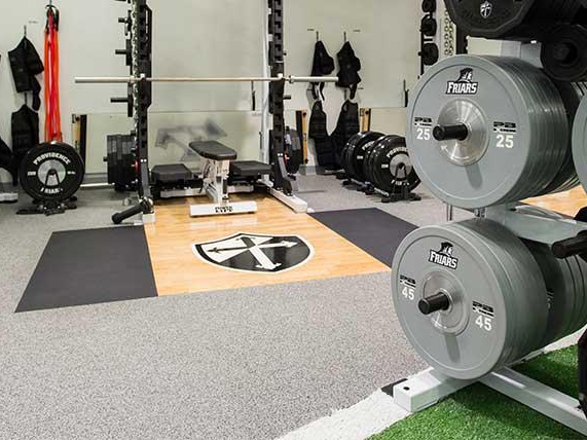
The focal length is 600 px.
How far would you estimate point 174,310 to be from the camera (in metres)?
2.90

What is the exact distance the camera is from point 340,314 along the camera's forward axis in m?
2.82

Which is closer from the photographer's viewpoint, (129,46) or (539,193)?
(539,193)

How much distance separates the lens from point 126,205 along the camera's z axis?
215 inches

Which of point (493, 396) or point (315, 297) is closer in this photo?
point (493, 396)

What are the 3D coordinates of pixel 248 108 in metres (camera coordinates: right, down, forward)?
(-0.51, -1.27, 6.89)

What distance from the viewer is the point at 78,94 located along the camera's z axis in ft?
20.7

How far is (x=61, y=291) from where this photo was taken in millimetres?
3213

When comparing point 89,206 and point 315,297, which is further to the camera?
point 89,206

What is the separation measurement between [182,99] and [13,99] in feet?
5.48

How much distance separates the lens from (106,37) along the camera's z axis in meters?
6.28

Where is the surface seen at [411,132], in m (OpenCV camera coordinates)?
(0.38, -0.28, 1.95)

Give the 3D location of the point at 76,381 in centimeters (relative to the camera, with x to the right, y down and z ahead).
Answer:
(-78, 58, 219)

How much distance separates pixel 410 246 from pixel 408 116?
0.42m

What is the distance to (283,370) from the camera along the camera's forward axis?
2.24 m

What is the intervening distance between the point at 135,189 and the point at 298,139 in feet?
5.64

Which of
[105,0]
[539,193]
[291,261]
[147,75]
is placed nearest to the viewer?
[539,193]

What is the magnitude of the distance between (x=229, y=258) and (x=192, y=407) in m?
1.84

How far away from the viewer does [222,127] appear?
6.56 metres

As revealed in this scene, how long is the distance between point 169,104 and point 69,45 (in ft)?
3.71

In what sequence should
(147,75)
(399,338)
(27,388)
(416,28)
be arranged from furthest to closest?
(416,28)
(147,75)
(399,338)
(27,388)

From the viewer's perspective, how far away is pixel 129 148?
577cm

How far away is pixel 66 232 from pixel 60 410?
2.74 meters
